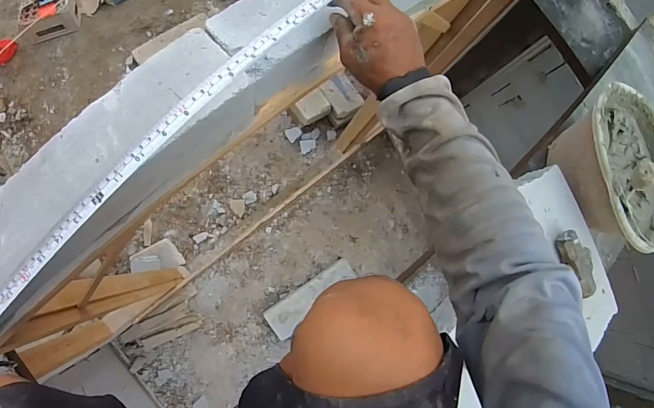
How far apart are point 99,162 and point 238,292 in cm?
226.3

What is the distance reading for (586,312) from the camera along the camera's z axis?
0.603 m

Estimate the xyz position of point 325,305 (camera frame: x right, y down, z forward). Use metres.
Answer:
(0.000, 0.066, 0.268)

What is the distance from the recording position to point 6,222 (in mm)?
337

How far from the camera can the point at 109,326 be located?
1813mm

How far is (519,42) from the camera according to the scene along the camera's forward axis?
164.9cm

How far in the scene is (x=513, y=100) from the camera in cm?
192.4

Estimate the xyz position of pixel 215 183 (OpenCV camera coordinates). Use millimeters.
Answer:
(-719, -139, 2636)

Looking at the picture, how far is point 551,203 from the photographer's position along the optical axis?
0.619 metres

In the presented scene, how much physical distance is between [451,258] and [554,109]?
1.694 meters

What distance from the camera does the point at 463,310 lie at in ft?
1.131

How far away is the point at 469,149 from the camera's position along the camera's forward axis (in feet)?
1.113

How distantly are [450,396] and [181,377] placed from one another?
2.524 m

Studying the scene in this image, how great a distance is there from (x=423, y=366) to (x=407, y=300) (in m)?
0.048

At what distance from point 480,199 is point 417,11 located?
37.5 centimetres

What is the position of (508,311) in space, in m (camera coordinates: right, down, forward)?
(0.137, 0.073, 0.280)

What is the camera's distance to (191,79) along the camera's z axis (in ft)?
1.293
